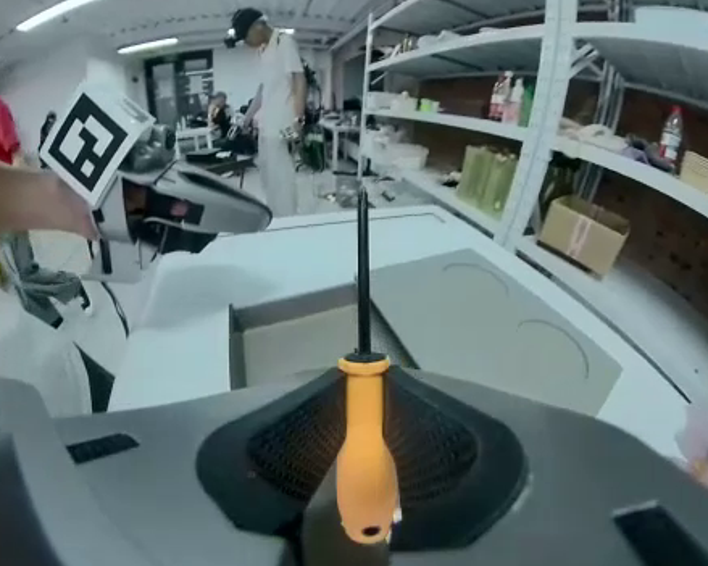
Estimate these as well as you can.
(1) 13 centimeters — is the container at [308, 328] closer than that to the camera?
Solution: nope
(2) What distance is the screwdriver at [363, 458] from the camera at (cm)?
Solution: 10.5 centimeters
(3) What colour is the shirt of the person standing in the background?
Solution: The standing person's shirt is white.
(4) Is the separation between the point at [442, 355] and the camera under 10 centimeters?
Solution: nope
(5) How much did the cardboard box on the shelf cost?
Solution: The photo can't show what the cardboard box cost.
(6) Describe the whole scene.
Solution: A gripper holds a tool upright in front of a pale work surface with a shallow tray on it. To the left, another device carries a black and white square marker, and metal shelves with bottles and boxes stand on the right. People can be seen in the room behind, which looks like a workshop or lab.
